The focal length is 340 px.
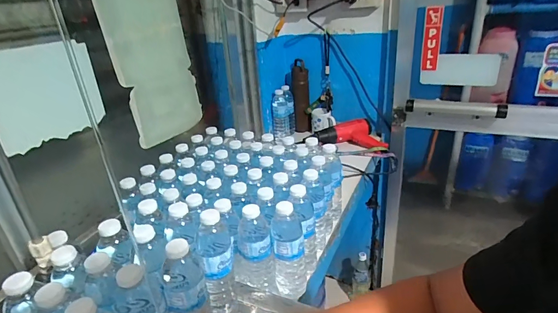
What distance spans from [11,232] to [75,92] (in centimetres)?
27.4

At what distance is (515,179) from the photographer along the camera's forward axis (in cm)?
203.6

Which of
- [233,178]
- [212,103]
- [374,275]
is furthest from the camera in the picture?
[374,275]

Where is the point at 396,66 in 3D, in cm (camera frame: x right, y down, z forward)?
(44.1, -33.9, 126.5)

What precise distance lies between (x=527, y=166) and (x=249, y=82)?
1746mm

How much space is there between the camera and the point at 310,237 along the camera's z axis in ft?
2.288

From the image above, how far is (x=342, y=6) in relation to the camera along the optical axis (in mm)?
1058

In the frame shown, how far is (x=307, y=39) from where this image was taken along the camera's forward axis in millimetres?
1273

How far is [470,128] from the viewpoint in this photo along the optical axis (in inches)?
44.46

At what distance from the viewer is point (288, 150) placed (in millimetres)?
862

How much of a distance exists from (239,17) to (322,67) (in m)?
0.366

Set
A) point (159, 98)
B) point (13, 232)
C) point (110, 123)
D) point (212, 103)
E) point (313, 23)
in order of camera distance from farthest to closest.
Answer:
1. point (212, 103)
2. point (313, 23)
3. point (110, 123)
4. point (159, 98)
5. point (13, 232)

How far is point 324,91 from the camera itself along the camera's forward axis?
1.308m

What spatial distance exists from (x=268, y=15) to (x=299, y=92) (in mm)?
320

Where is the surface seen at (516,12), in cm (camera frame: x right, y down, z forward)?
(126.1, -76.6, 178.8)

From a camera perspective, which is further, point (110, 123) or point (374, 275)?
point (374, 275)

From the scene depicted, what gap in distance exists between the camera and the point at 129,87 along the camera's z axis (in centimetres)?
76.1

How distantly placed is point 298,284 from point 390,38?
86.7 cm

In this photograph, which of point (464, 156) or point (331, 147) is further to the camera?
point (464, 156)

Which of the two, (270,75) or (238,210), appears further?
(270,75)

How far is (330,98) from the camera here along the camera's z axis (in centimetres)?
130.6

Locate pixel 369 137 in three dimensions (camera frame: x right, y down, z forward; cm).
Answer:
(34.1, -7.1, 127.1)

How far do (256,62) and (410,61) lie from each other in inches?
23.91
